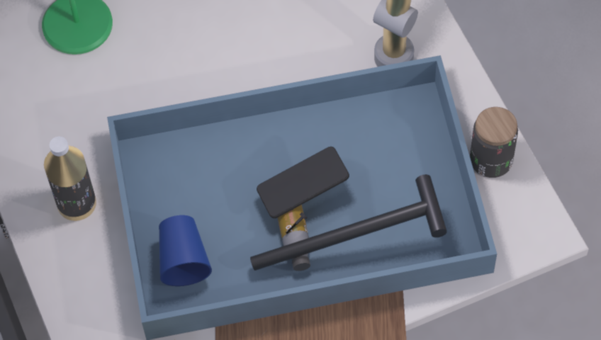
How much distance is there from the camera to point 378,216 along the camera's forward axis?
2.856 meters

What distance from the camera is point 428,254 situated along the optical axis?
114.84 inches

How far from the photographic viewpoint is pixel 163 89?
10.146 feet

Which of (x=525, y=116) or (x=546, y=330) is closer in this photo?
(x=546, y=330)

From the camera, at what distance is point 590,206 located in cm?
399.3

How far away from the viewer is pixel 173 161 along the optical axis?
3018 mm

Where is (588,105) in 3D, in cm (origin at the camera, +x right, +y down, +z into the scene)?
(69.8, -15.7, 412.4)

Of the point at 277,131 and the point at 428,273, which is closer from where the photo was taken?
the point at 428,273

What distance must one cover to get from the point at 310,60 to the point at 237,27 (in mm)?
153

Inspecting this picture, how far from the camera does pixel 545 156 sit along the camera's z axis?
4.060 meters

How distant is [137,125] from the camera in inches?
118.36

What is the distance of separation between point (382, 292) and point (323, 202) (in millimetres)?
201

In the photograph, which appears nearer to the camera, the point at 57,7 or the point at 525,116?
the point at 57,7

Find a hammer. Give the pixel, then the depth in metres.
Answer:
(363,227), 2.853 metres

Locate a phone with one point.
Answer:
(302, 182)

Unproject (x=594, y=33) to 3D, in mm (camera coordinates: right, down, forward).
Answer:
(730, -338, 4222)

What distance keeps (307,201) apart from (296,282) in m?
0.139

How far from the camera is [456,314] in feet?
12.703

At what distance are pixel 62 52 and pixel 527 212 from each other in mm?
900
